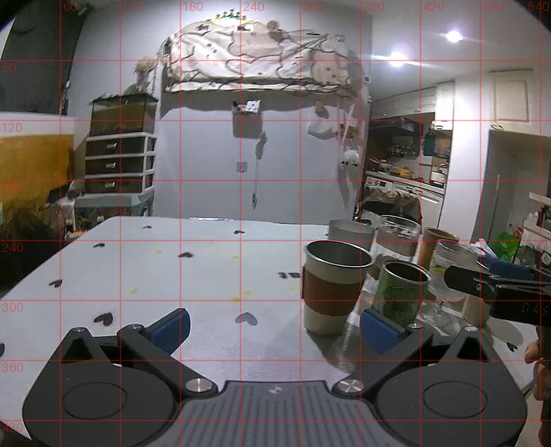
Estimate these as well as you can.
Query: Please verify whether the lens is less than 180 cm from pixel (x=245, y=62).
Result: yes
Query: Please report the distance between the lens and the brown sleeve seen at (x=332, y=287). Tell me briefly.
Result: I'd say 26.6 cm.
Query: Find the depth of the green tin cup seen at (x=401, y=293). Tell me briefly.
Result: Looks like 28.9 cm.
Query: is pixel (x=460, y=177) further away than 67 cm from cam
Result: yes
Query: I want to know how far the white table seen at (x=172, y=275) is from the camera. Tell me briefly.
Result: 39.9 cm, roughly.
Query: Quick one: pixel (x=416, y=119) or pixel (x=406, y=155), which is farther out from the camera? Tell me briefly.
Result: Pixel (x=406, y=155), it's more distant.
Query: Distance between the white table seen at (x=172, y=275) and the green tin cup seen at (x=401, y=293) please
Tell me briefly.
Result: It's about 34.4 cm.
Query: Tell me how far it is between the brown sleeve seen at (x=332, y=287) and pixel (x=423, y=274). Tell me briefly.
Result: It comes to 15.3 cm.
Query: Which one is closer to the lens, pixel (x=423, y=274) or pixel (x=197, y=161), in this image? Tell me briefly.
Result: Pixel (x=423, y=274) is in front.
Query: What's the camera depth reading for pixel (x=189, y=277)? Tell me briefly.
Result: Looks like 40.2 cm.
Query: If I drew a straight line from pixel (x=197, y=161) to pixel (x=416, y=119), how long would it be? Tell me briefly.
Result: ~253.3 cm
